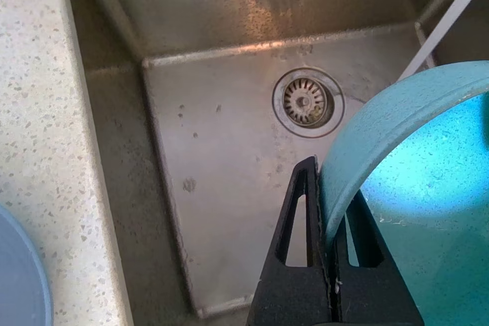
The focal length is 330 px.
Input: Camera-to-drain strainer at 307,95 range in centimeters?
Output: 48.8
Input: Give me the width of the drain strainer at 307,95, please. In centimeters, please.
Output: 10.8
